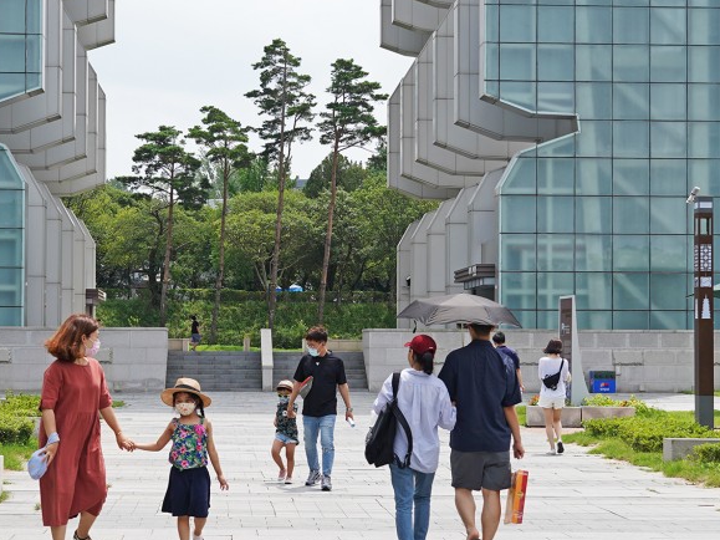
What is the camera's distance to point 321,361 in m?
14.6

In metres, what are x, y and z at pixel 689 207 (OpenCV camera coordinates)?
(10.69, -2.04, 43.79)

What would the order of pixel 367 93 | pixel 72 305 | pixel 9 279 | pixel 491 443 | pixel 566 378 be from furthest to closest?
pixel 367 93 → pixel 72 305 → pixel 9 279 → pixel 566 378 → pixel 491 443

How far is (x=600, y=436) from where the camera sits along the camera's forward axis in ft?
71.0

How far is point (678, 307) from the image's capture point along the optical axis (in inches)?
1750

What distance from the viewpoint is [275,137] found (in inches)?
2794

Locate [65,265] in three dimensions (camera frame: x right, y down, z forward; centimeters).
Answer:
(-1225, -18, 5416)

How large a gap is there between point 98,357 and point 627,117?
62.3ft

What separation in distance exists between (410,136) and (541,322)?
16725mm

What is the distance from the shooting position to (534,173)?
4387 centimetres

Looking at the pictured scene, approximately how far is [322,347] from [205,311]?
64707 mm

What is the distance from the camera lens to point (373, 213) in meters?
77.5

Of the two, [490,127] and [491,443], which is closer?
[491,443]

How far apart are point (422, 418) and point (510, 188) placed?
34.2 metres

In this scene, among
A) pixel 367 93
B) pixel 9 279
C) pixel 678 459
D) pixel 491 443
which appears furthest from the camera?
pixel 367 93

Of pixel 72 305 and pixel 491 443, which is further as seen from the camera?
pixel 72 305

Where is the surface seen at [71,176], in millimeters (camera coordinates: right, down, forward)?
(-13171, -4296, 59505)

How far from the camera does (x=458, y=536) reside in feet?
37.3

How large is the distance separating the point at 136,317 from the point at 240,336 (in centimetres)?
705

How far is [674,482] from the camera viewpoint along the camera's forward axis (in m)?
16.1

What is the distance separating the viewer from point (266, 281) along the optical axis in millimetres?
76805

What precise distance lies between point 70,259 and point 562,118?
2164 cm

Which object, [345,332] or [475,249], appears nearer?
[475,249]
